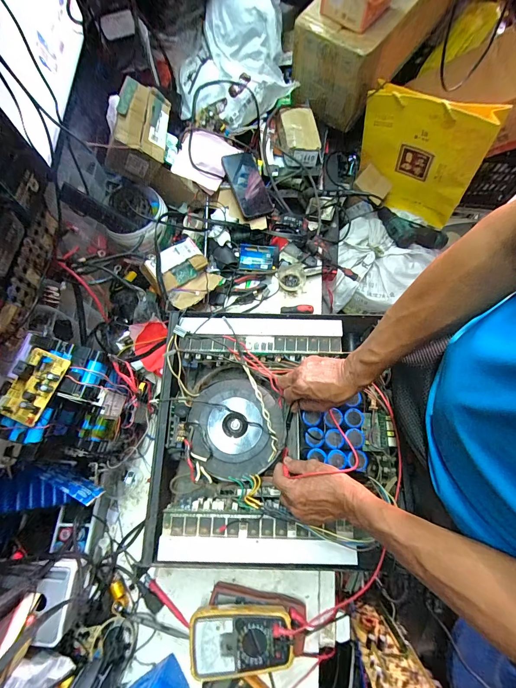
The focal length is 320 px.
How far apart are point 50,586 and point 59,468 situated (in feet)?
0.591

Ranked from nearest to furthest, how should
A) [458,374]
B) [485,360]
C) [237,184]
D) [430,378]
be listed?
[485,360]
[458,374]
[430,378]
[237,184]

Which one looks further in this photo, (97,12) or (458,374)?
(97,12)

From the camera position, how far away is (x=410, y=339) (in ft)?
1.352

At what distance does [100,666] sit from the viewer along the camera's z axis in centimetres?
51.8

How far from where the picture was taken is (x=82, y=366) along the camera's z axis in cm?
44.0

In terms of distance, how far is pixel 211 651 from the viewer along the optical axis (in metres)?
0.500

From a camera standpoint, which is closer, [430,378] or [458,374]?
[458,374]

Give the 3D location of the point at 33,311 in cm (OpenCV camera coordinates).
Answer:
(-40.2, -5.8, 56.8)

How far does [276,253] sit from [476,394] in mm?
538

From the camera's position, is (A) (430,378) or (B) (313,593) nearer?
(A) (430,378)

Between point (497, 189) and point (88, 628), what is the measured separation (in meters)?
1.716

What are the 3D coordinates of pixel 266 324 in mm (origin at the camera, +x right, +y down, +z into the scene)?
(17, -38, 620)

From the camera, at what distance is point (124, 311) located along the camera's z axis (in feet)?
2.377

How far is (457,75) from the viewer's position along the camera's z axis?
3.026 feet

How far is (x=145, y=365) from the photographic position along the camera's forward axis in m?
0.680

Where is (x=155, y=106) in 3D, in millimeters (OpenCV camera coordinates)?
(-203, -470, 629)

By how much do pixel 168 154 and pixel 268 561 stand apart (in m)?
0.852

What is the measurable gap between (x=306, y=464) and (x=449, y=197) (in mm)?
812

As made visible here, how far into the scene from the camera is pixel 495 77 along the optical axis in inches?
36.92

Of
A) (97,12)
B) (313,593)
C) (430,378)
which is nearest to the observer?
(430,378)

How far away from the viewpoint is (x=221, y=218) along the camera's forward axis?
739mm

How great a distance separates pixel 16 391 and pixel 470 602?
575 mm
